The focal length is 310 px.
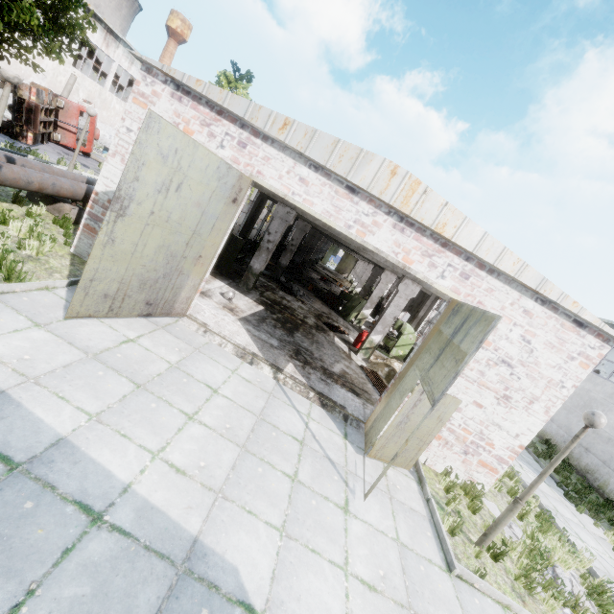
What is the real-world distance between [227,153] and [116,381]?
5485 millimetres

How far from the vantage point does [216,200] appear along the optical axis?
6734 millimetres

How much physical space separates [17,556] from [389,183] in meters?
7.65

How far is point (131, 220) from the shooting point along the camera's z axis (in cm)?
546

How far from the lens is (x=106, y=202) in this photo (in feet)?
25.6

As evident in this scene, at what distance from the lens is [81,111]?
2127 centimetres

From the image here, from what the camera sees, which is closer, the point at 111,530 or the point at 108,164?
the point at 111,530

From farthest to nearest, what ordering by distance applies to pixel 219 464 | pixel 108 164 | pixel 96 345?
pixel 108 164 > pixel 96 345 > pixel 219 464

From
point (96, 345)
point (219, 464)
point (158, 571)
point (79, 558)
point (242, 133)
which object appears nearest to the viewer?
point (79, 558)

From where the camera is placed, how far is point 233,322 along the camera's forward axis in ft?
30.9

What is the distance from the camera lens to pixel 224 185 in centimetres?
666

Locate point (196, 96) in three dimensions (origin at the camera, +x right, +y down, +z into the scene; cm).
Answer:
(-257, -488, 712)

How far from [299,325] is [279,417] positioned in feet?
21.7

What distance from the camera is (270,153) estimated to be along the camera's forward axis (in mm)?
7145

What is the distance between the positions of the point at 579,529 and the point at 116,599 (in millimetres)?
13082

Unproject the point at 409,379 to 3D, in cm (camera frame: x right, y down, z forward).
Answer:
(225, 160, 677)

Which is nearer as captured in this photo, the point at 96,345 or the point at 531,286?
the point at 96,345

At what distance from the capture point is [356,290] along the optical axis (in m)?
30.8

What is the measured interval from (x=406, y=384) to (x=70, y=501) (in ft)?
19.3

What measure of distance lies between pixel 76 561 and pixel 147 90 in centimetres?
879

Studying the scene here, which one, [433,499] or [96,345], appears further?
[433,499]

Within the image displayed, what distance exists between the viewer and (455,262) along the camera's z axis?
707 cm

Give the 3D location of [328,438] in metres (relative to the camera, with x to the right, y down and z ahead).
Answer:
(0.47, 2.89, 6.71)
